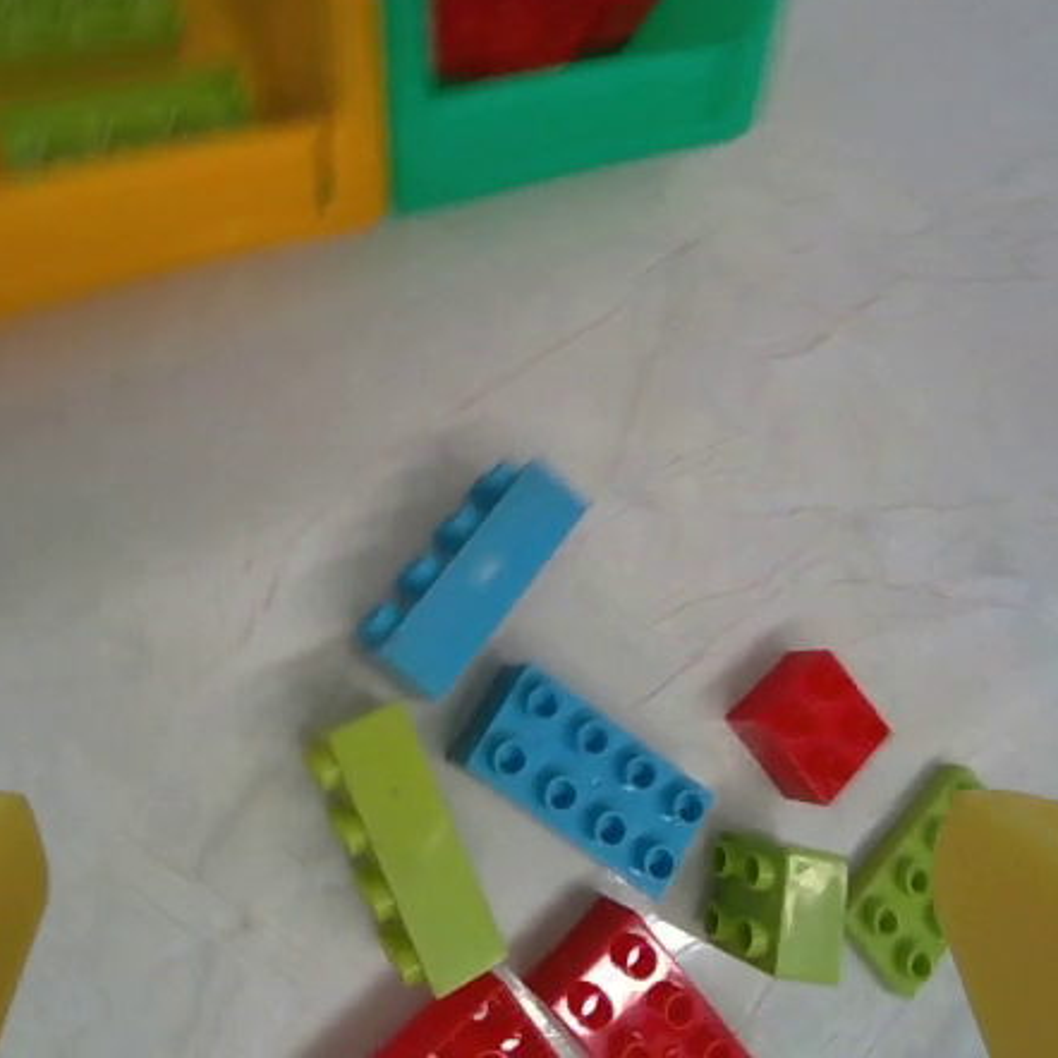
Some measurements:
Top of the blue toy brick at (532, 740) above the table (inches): 1
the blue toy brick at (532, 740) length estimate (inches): 3
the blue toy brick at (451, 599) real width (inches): 1
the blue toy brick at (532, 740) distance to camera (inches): 9
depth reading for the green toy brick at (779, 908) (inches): 9
